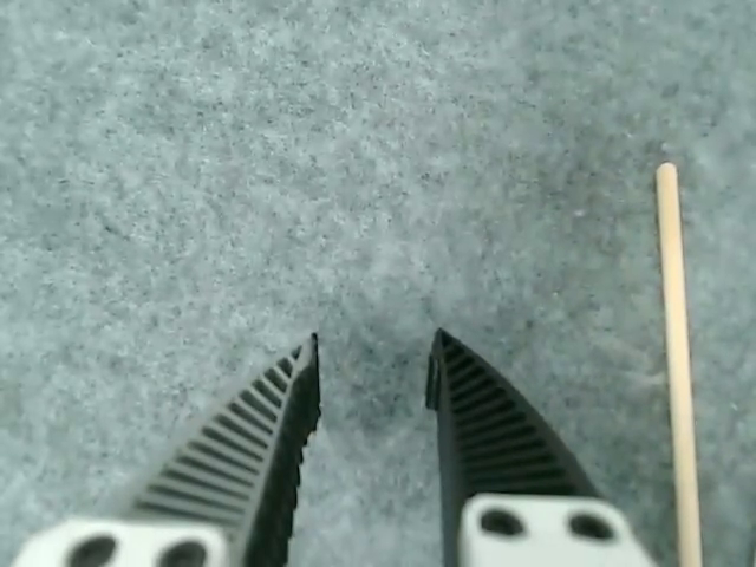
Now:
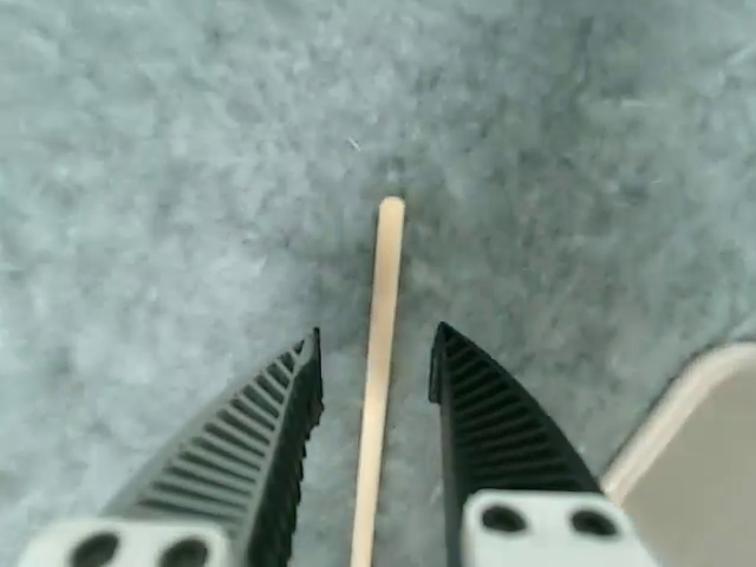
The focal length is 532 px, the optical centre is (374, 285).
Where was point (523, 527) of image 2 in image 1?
on the gripper
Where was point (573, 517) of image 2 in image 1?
on the gripper
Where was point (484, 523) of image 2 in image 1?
on the gripper
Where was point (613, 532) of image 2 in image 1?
on the gripper
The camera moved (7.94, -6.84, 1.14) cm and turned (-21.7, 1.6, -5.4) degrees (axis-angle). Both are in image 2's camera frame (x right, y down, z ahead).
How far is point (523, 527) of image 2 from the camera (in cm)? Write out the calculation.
Match in image 1: it moves with the camera, so can't triangulate
Depth: about 7.4 cm
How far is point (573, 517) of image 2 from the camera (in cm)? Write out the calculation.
Match in image 1: it moves with the camera, so can't triangulate
Depth: about 7.6 cm
